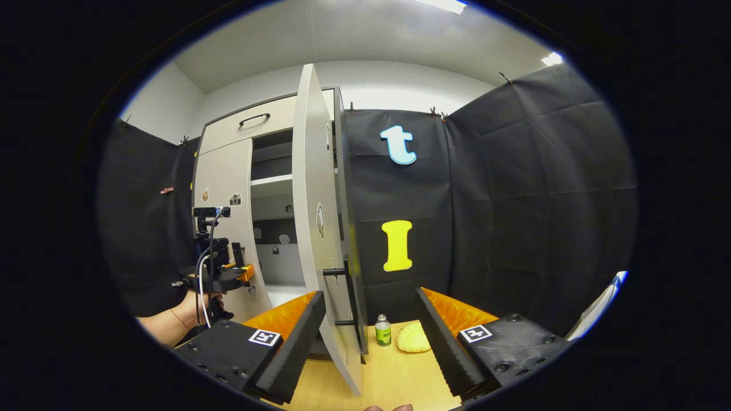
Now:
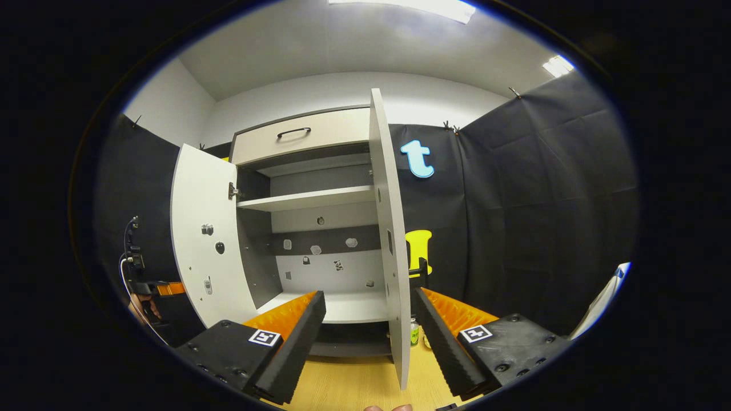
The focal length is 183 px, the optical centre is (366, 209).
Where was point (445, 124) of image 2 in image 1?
[432, 111]
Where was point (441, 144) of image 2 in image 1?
[426, 130]
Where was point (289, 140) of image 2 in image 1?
[249, 126]
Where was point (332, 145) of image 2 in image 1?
[288, 129]
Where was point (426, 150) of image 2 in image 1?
[408, 136]
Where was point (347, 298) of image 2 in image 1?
hidden
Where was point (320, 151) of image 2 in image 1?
[278, 136]
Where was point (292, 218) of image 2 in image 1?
[261, 207]
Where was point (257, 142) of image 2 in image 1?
[222, 132]
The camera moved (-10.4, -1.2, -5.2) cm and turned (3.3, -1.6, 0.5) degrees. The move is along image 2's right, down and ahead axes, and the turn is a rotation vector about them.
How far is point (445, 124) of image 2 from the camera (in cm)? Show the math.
Same point in image 1: (432, 111)
Lens distortion: too large to triangulate
Depth by eye ≈ 116.7 cm
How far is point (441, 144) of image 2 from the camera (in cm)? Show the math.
Same point in image 1: (426, 130)
Lens distortion: too large to triangulate
Depth by eye ≈ 110.3 cm
